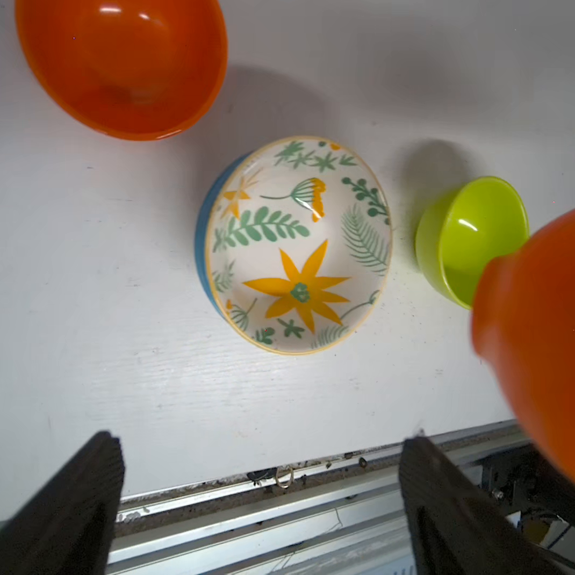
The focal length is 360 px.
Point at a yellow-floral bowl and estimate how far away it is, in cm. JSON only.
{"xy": [294, 242], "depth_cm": 25.9}
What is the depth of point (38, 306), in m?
0.24
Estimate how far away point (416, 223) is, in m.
0.36
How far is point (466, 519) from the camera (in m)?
0.07
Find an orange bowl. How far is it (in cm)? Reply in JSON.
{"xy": [122, 36], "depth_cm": 24.0}
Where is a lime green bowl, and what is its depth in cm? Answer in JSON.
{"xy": [473, 227], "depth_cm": 35.0}
